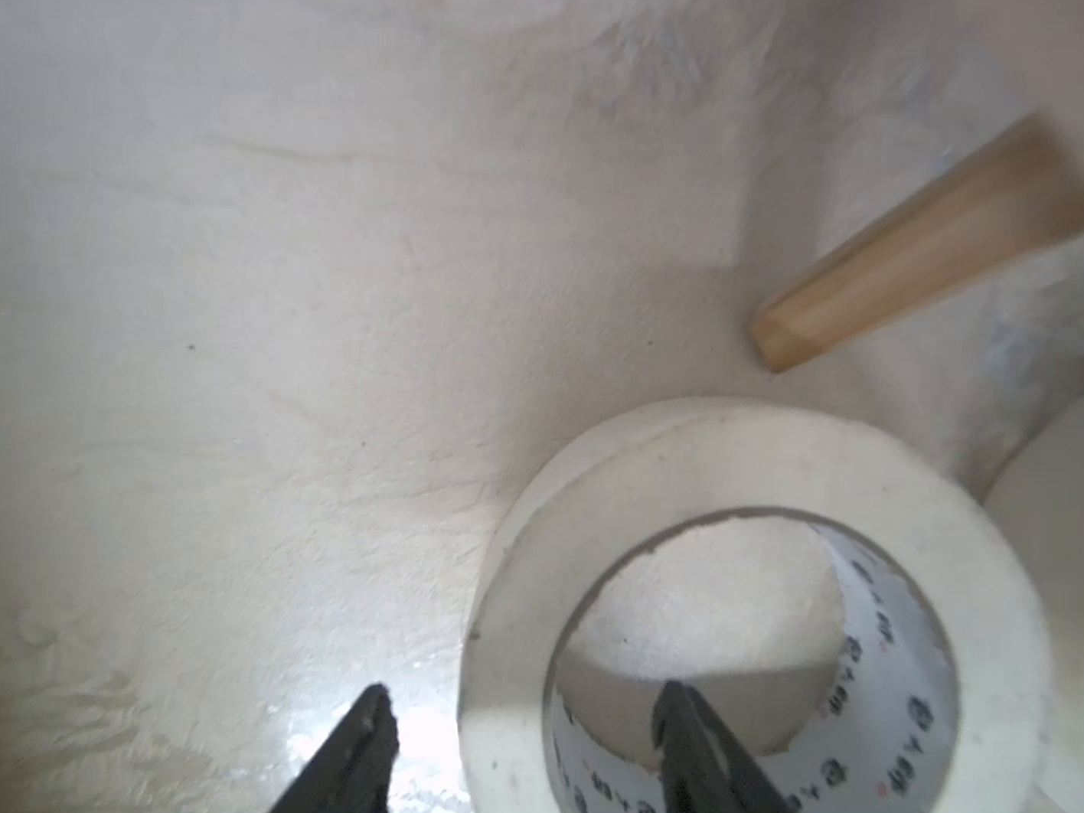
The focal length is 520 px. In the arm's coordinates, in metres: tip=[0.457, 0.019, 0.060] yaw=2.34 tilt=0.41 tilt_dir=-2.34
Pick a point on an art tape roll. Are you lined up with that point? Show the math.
Art tape roll: pixel (908, 771)
Going straight down, the gripper lands at: (533, 701)
Error right in the image ≈ 0.078 m
Error up in the image ≈ -0.016 m
Image right, in the arm's axes = (cos(yaw), sin(yaw)) = (cos(2.34), sin(2.34)) = (-0.696, 0.718)
Image up, in the arm's axes = (-sin(yaw), cos(yaw)) = (-0.718, -0.696)
Move = error right · image right + error up · image up = 0.078 · (-0.696, 0.718) + (-0.016) · (-0.718, -0.696) = (-0.043, 0.067) m
New position = tip + move = (0.457, 0.019) + (-0.043, 0.067) = (0.414, 0.086) m
Distance to move = √((-0.043)² + 0.067²) = 0.080 m
Lined up (within 0.02 m)? 0.080 ≥ 0.02, so no
